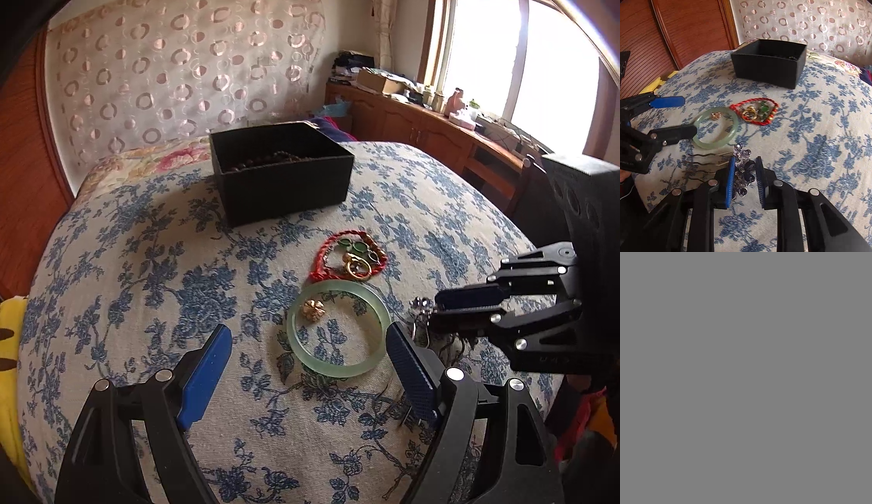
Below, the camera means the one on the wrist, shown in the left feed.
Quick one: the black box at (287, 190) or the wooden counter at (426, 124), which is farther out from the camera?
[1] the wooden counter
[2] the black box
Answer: 1
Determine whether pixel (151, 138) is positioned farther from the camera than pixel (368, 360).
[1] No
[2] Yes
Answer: 2
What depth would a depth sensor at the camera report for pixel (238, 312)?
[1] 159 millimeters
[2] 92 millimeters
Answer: 1
